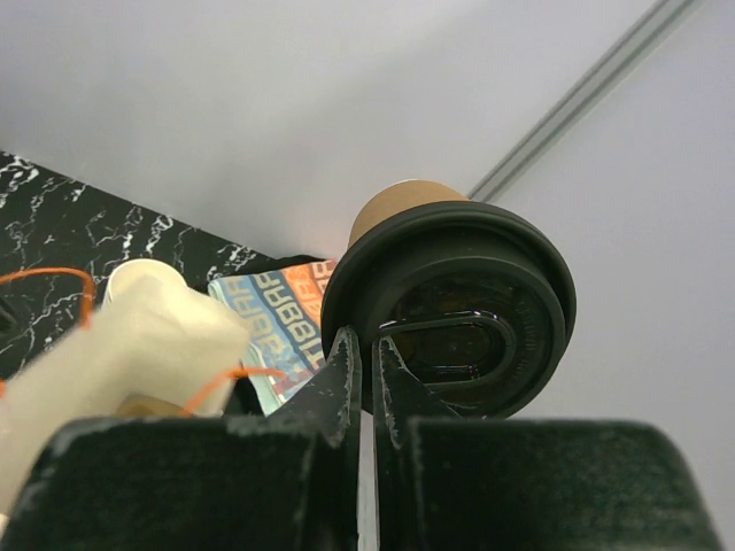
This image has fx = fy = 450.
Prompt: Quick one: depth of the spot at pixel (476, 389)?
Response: ~15.4 centimeters

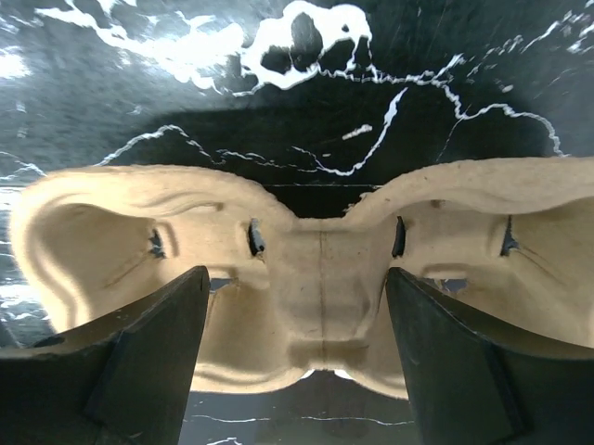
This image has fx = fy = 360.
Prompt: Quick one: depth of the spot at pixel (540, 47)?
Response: ~11.5 centimeters

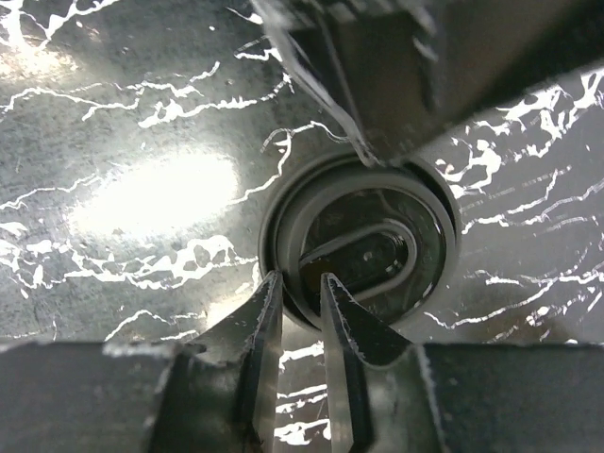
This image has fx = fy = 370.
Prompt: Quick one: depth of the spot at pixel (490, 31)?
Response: ~6.8 centimeters

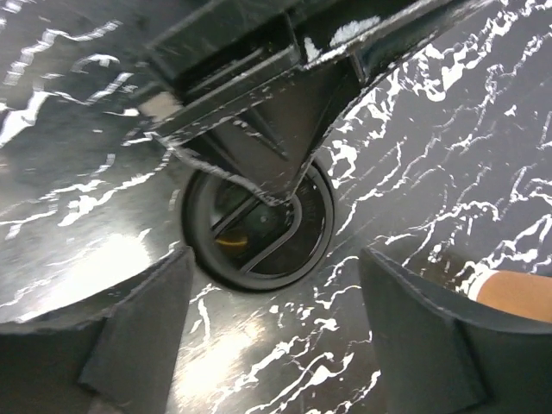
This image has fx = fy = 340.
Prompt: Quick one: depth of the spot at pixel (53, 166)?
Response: ~22.7 centimeters

